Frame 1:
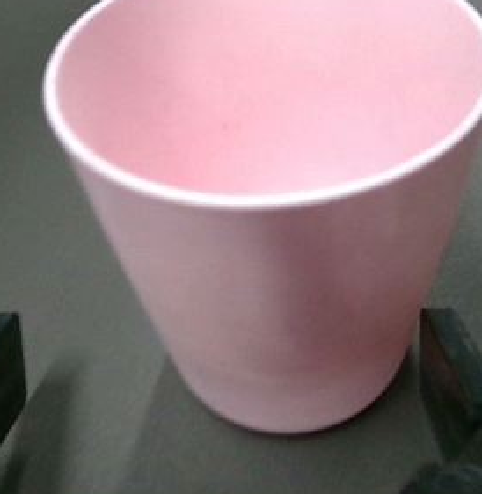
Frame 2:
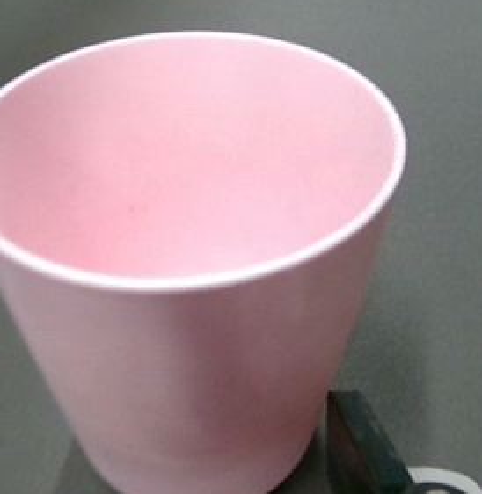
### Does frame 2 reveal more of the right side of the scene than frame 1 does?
yes

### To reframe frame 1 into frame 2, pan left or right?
right

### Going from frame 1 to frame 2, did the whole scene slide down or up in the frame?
down

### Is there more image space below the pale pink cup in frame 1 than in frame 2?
yes

